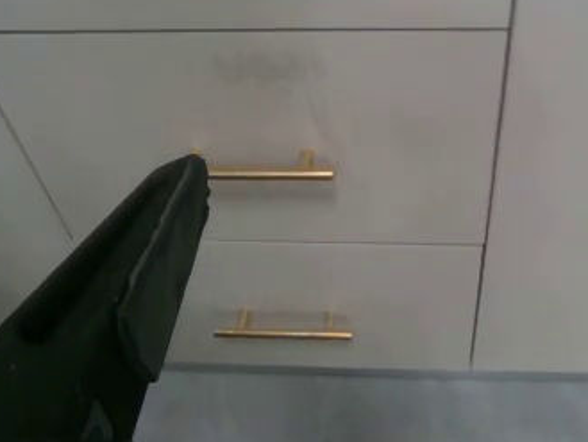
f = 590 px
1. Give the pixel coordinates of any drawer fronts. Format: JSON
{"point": [265, 129]}
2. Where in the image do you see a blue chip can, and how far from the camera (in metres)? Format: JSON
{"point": null, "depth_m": null}
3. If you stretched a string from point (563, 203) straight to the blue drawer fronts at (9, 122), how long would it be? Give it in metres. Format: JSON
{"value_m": null}
